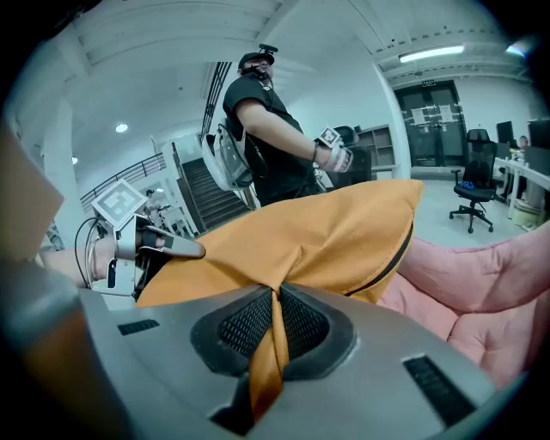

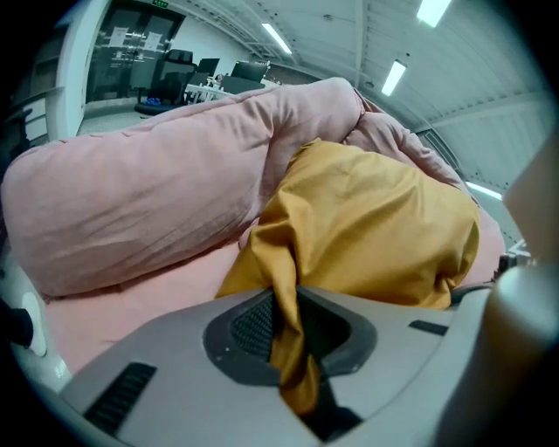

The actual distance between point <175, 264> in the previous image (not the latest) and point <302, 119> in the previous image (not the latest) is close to 10.6 feet.
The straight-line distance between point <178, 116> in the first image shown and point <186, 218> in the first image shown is 10.6 feet.
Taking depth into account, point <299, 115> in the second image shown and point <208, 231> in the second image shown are 0.8 feet apart.
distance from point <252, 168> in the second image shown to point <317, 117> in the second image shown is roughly 0.5 feet
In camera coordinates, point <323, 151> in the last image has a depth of 0.5 feet.
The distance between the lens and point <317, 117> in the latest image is 0.7 feet.
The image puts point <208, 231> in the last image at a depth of 0.5 feet.
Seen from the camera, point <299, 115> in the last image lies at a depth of 0.6 feet.
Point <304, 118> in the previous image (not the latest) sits 7.6 feet from the camera.
